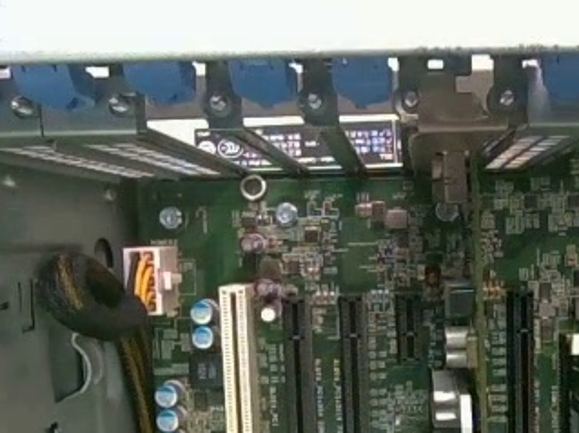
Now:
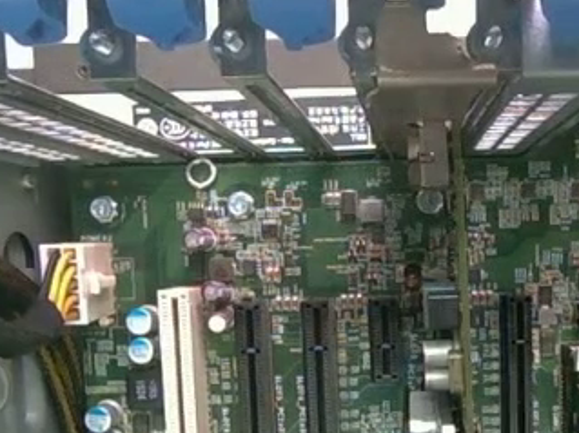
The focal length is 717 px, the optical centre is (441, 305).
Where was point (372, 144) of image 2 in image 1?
[399, 162]
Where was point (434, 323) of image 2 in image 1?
[453, 312]
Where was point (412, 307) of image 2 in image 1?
[432, 301]
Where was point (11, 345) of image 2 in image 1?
[112, 331]
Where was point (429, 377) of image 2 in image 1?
[449, 357]
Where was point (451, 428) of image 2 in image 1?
[467, 398]
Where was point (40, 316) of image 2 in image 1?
[130, 307]
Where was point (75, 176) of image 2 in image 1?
[145, 190]
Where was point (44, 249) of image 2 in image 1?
[127, 252]
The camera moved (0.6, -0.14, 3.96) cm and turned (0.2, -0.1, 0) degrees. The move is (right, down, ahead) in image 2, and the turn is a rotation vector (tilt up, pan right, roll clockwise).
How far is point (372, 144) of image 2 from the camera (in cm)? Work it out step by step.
In image 1: (399, 162)
Lens distortion: small
Without the rotation = (399, 162) rotated by (-0.2, 0.1, 0) degrees = (400, 165)
Disparity in x = 400 − 372 = 28 px
Pixels from centre = 400 − 441 = -41 px
Depth = (focal length × move right − pixels from centre × move ahead) / disparity = (717 × 0.6 − (-41) × 3.96) / 28 = (430.2 − (-162.36)) / 28 = 592.56 / 28 = 21.2 cm
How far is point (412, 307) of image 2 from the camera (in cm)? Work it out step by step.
In image 1: (432, 301)
Lens distortion: small
Without the rotation = (432, 301) rotated by (-0.2, 0.1, 0) degrees = (433, 304)
Disparity in x = 433 − 412 = 21 px
Pixels from centre = 433 − 441 = -8 px
Depth = (focal length × move right − pixels from centre × move ahead) / disparity = (717 × 0.6 − (-8) × 3.96) / 21 = (430.2 − (-31.68)) / 21 = 461.88 / 21 = 22.0 cm
